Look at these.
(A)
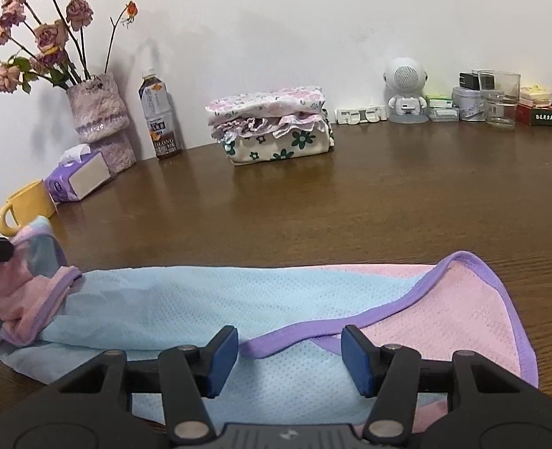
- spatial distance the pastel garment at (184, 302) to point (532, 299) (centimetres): 23.9
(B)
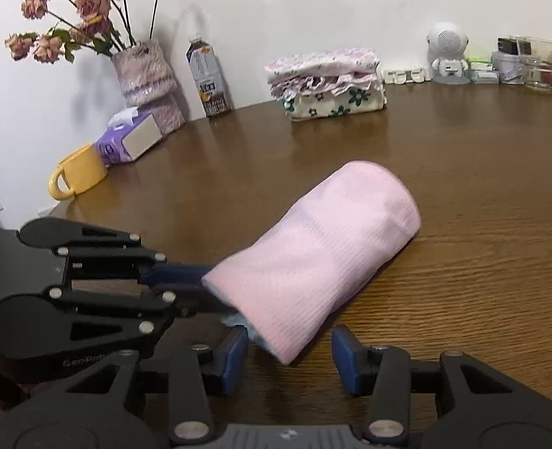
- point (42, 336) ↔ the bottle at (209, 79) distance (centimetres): 69.4
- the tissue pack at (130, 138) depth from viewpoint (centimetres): 63.1
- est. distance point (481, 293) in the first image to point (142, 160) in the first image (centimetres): 77.7
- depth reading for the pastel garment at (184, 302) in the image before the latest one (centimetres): 22.3
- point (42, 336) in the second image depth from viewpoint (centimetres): 11.7
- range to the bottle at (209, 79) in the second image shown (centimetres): 69.8
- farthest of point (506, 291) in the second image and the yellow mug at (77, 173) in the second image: yellow mug at (77, 173) in the second image
